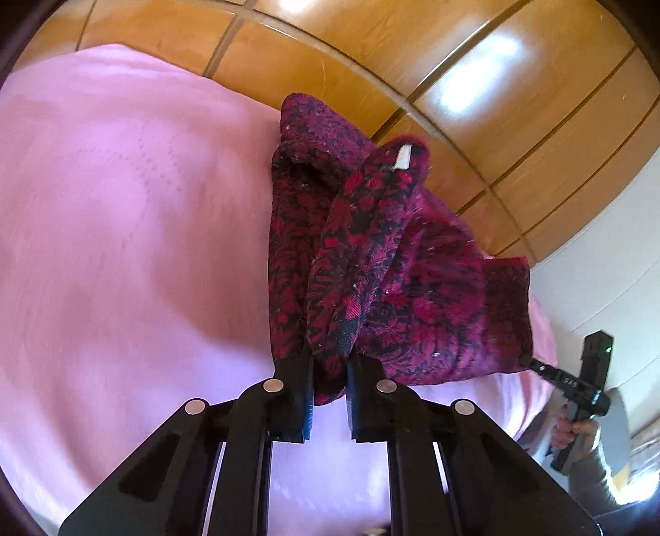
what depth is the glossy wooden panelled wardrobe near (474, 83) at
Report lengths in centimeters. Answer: 38.7 cm
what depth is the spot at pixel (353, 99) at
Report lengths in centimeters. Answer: 44.8 cm
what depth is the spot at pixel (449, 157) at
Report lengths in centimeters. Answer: 57.2 cm
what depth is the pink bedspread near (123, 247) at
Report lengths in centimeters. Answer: 11.1 cm
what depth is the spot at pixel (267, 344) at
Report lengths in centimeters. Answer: 14.3 cm
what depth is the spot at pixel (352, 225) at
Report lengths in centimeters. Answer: 11.2 cm
